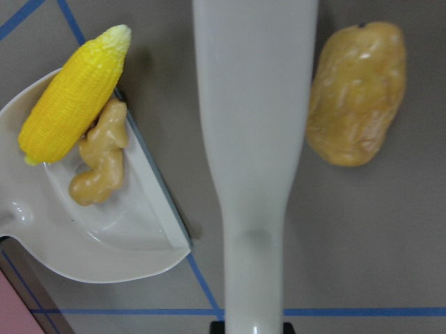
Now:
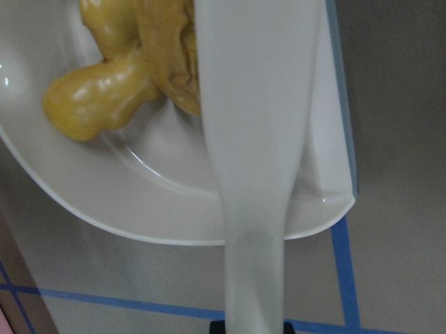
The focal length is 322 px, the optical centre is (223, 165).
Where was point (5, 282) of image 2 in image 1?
[39, 308]
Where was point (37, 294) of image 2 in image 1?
[59, 313]
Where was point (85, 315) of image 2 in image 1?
[89, 322]
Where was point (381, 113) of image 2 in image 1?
[185, 204]
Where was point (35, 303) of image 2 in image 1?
[59, 319]
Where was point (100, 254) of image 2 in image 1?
[87, 283]
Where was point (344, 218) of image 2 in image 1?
[191, 253]
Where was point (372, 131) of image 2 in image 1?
[185, 212]
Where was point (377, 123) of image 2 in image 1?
[185, 209]
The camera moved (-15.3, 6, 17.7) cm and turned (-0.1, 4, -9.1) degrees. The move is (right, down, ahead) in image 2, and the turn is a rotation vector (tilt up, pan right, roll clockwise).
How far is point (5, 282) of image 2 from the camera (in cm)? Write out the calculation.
Match in image 1: (39, 308)
Lens distortion: small
Without the rotation = (39, 308) rotated by (0.1, -4, 9.1) degrees = (-14, 280)
Shift in x = -14 - 5 = -19 px
Pixels from centre = -14 - 223 = -237 px
Depth = (focal length × move right - pixels from centre × move ahead) / shift = (322 × (-15.3) - (-237) × 17.7) / (-19) = (-4926.6 - (-4194.9)) / (-19) = -731.7 / (-19) = 38.5 cm
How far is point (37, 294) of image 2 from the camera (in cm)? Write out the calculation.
Match in image 1: (59, 313)
Lens distortion: small
Without the rotation = (59, 313) rotated by (0.1, -4, 9.1) degrees = (7, 288)
Shift in x = 7 - 37 = -30 px
Pixels from centre = 7 - 223 = -216 px
Depth = (focal length × move right - pixels from centre × move ahead) / shift = (322 × (-15.3) - (-216) × 17.7) / (-30) = (-4926.6 - (-3823.2)) / (-30) = -1103.4 / (-30) = 36.8 cm
